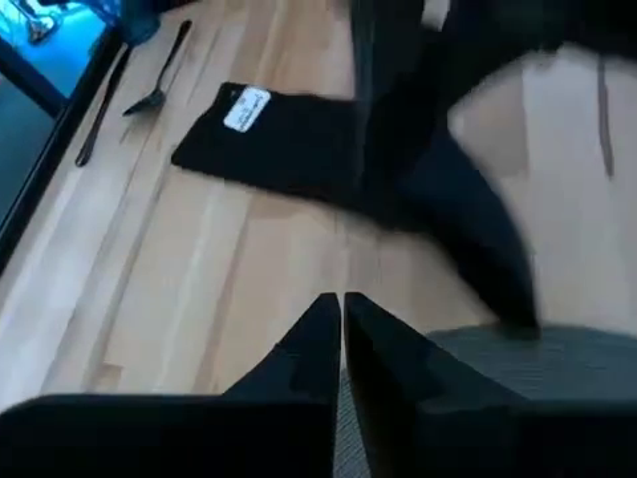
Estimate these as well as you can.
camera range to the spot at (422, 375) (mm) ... 66
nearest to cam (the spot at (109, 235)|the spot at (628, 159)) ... spot at (628, 159)
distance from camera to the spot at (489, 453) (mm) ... 39
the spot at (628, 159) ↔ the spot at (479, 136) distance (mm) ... 99
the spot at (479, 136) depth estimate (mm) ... 350
